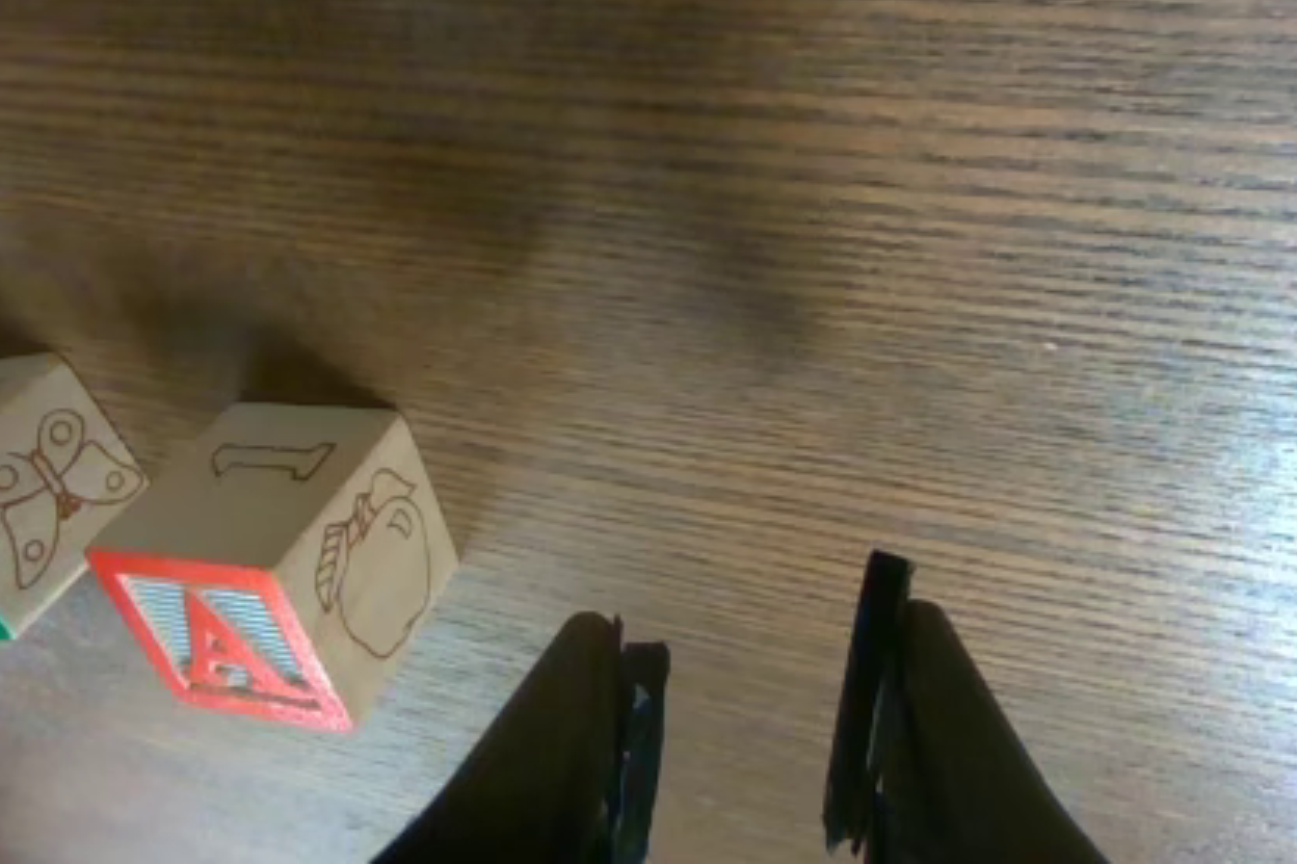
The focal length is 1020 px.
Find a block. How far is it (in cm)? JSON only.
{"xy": [275, 566], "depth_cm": 11.7}
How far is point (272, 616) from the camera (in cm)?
12.0
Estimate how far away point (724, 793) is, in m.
0.167
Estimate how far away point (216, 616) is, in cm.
12.4
